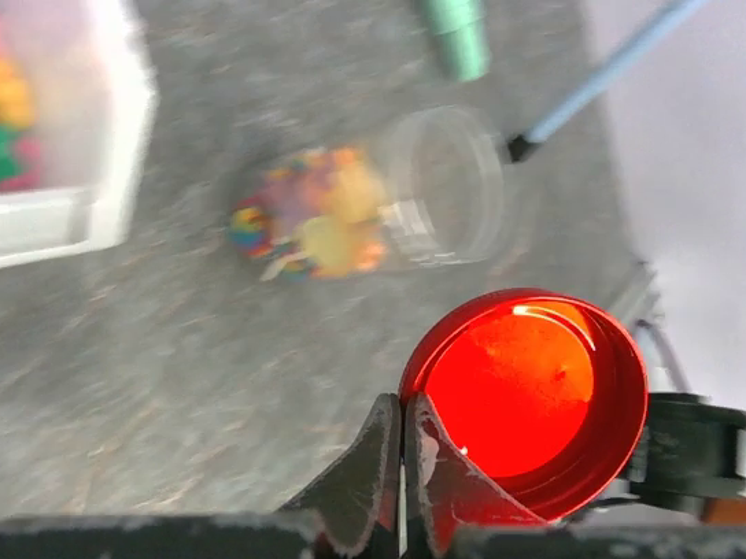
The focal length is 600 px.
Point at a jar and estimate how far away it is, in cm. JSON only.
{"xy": [383, 202], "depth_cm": 23.1}
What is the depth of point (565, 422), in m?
0.160
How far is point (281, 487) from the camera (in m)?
0.310
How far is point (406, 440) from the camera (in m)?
0.116
